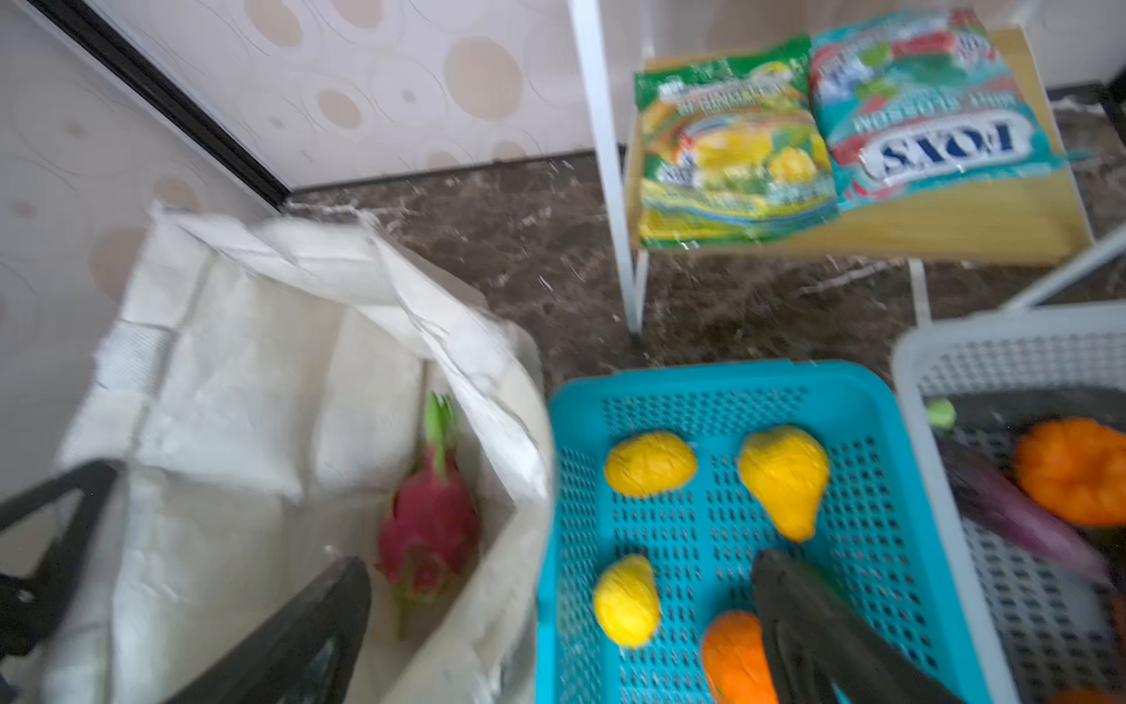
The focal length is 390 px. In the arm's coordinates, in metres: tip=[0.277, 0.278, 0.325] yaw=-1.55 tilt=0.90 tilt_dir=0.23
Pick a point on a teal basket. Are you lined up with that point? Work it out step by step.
Teal basket: at (702, 379)
Where the gripper would land if lowered straight down: (639, 539)
Gap right in the image ≈ 0.064 m
Gap up in the image ≈ 0.112 m
Image right, in the arm's axes = (cos(yaw), sin(yaw)) = (cos(-1.55), sin(-1.55)) = (0.021, -1.000)
Image up, in the arm's axes = (-sin(yaw), cos(yaw)) = (1.000, 0.021)
Move = gap right · image right + gap up · image up = 0.064 · (0.021, -1.000) + 0.112 · (1.000, 0.021) = (0.113, -0.062) m
New position = tip + move = (0.277, 0.278) + (0.113, -0.062) = (0.390, 0.216) m
Length of the move = √(0.113² + (-0.062)²) = 0.129 m
Lined up (within 0.02 m)? 0.129 ≥ 0.02, so no
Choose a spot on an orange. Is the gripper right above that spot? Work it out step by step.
Orange: at (731, 661)
Where the gripper would land if lowered straight down: (639, 539)
Gap right in the image ≈ 0.062 m
Gap up in the image ≈ -0.074 m
Image right, in the arm's axes = (cos(yaw), sin(yaw)) = (cos(-1.55), sin(-1.55)) = (0.021, -1.000)
Image up, in the arm's axes = (-sin(yaw), cos(yaw)) = (1.000, 0.021)
Move = gap right · image right + gap up · image up = 0.062 · (0.021, -1.000) + (-0.074) · (1.000, 0.021) = (-0.073, -0.064) m
New position = tip + move = (0.277, 0.278) + (-0.073, -0.064) = (0.204, 0.214) m
Length of the move = √((-0.073)² + (-0.064)²) = 0.097 m
Lined up (within 0.02 m)? 0.097 ≥ 0.02, so no
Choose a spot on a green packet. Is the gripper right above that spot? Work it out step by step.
Green packet: at (731, 145)
Where the gripper would land if lowered straight down: (639, 539)
Gap right in the image ≈ 0.095 m
Gap up in the image ≈ 0.242 m
Image right, in the arm's axes = (cos(yaw), sin(yaw)) = (cos(-1.55), sin(-1.55)) = (0.021, -1.000)
Image up, in the arm's axes = (-sin(yaw), cos(yaw)) = (1.000, 0.021)
Move = gap right · image right + gap up · image up = 0.095 · (0.021, -1.000) + 0.242 · (1.000, 0.021) = (0.244, -0.090) m
New position = tip + move = (0.277, 0.278) + (0.244, -0.090) = (0.521, 0.188) m
Length of the move = √(0.244² + (-0.090)²) = 0.260 m
Lined up (within 0.02 m)? 0.260 ≥ 0.02, so no
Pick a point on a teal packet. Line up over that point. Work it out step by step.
Teal packet: at (925, 110)
Where the gripper would land if lowered straight down: (639, 539)
Gap right in the image ≈ 0.219 m
Gap up in the image ≈ 0.249 m
Image right, in the arm's axes = (cos(yaw), sin(yaw)) = (cos(-1.55), sin(-1.55)) = (0.021, -1.000)
Image up, in the arm's axes = (-sin(yaw), cos(yaw)) = (1.000, 0.021)
Move = gap right · image right + gap up · image up = 0.219 · (0.021, -1.000) + 0.249 · (1.000, 0.021) = (0.254, -0.214) m
New position = tip + move = (0.277, 0.278) + (0.254, -0.214) = (0.531, 0.064) m
Length of the move = √(0.254² + (-0.214)²) = 0.332 m
Lined up before the move (within 0.02 m)? 0.332 ≥ 0.02, so no
